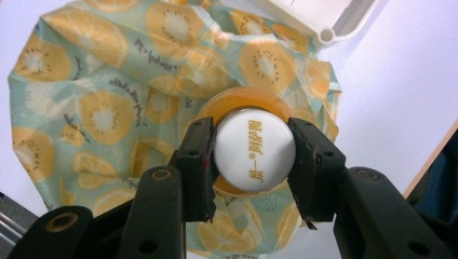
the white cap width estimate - 3.2 centimetres
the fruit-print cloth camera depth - 17.7 centimetres
